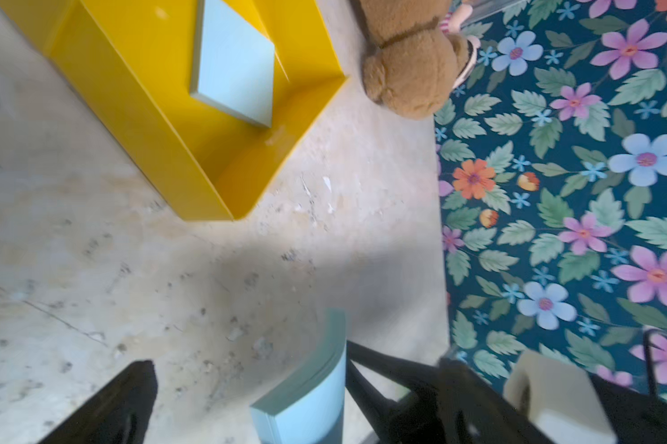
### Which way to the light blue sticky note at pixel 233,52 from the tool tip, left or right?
left

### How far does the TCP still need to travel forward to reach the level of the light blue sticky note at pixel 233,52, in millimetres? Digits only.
209

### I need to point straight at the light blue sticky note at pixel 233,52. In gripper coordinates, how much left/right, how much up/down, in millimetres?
left 55 / up 81

